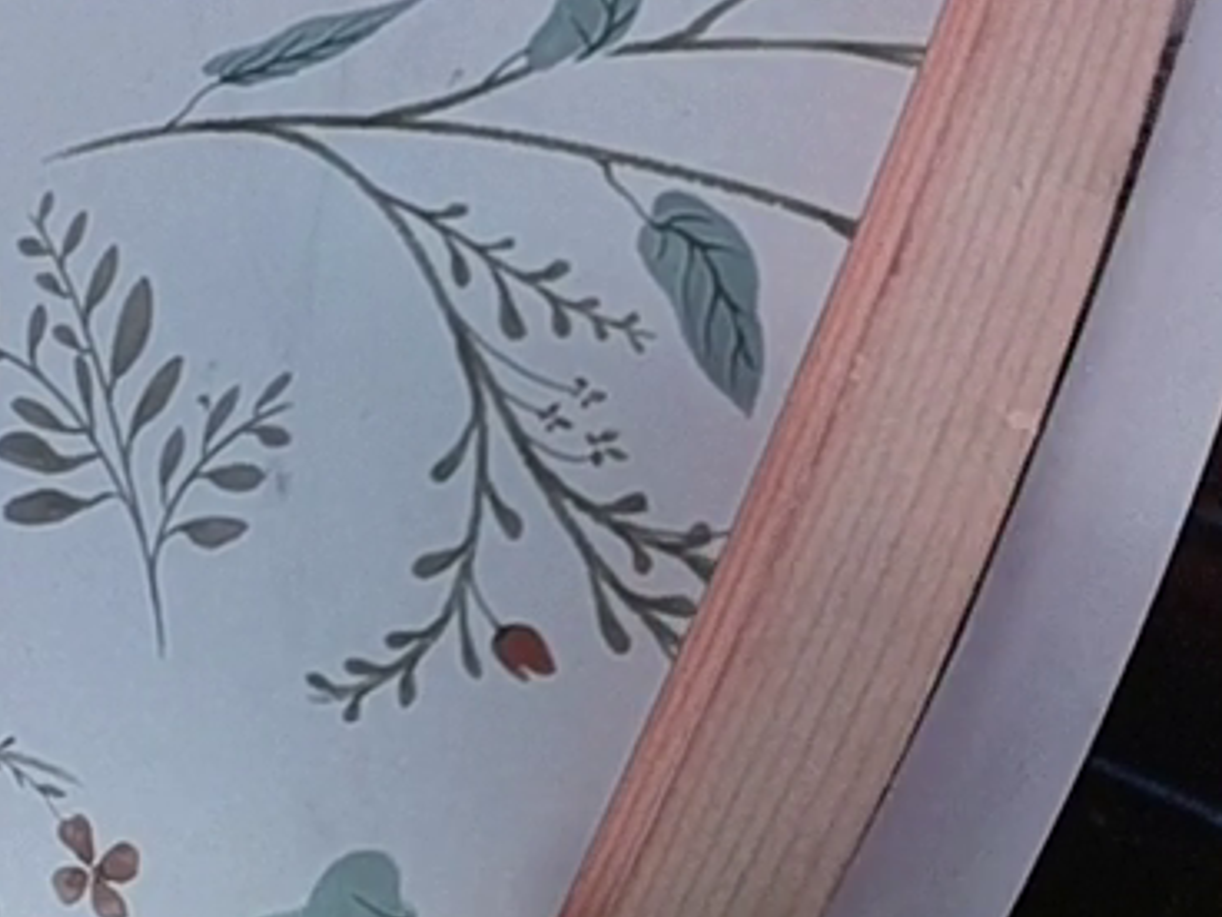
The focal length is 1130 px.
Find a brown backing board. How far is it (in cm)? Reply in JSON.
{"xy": [791, 706], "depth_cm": 8.5}
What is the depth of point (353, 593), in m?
0.114
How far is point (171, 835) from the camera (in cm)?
11.6
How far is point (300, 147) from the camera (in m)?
0.120
